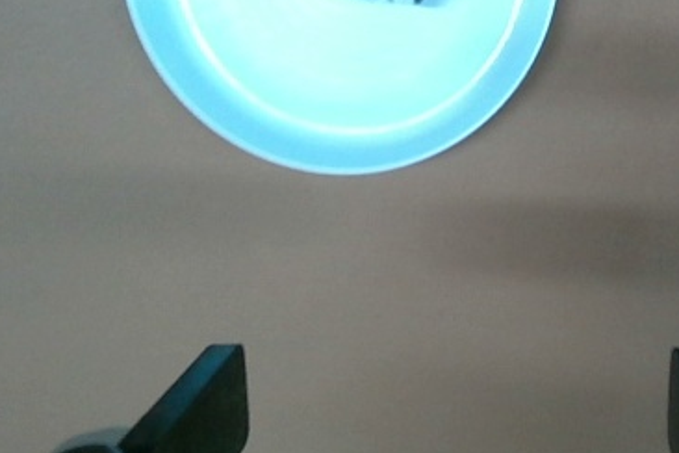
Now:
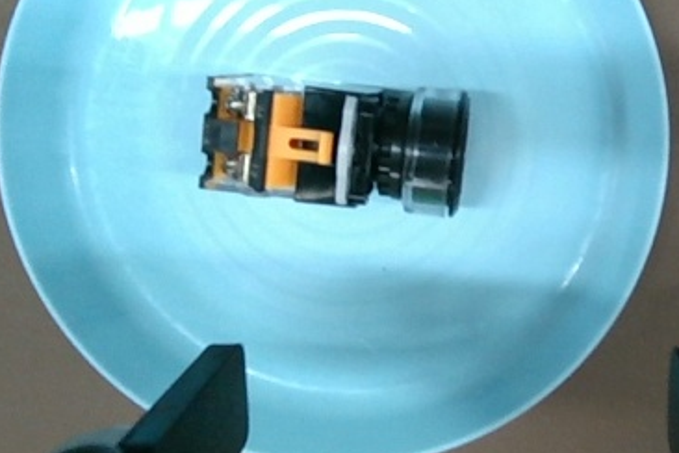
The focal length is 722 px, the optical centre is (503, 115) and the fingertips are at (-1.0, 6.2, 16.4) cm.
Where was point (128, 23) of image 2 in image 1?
out of view
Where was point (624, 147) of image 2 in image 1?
out of view
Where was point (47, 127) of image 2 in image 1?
out of view
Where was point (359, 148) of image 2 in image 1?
out of view
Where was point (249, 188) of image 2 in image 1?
out of view
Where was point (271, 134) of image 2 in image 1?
out of view
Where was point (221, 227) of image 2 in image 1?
[266, 14]
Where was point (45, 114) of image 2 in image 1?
out of view
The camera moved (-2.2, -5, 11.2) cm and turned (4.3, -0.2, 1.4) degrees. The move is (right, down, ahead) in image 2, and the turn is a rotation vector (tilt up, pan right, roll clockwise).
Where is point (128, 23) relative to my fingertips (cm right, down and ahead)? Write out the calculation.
Match in image 1: out of view, so can't triangulate
Depth by eye ≈ 20.6 cm
Right of the camera = (x - centre x) · depth / focal length = (128 - 503) · 20.6 / 722 = -10.7 cm
Down from the camera = (y - centre y) · depth / focal length = (23 - 115) · 20.6 / 722 = -2.6 cm
From the fingertips = (right, down, depth) - fingertips = (-10.7, -2.6, 20.6) - (-1.0, 6.2, 16.4) = (-9.7, -8.8, 4.2) cm
If I closed now, would that point be between the fingertips? no
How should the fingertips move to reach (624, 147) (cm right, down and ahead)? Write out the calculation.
Match in image 1: out of view, so can't triangulate
Depth by eye ≈ 20.7 cm
Right of the camera = (x - centre x) · depth / focal length = (624 - 503) · 20.7 / 722 = 3.5 cm
Down from the camera = (y - centre y) · depth / focal length = (147 - 115) · 20.7 / 722 = 0.9 cm
From the fingertips = (right, down, depth) - fingertips = (3.5, 0.9, 20.7) - (-1.0, 6.2, 16.4) = (4.5, -5.3, 4.3) cm
If I closed now, would that point be between the fingertips? no
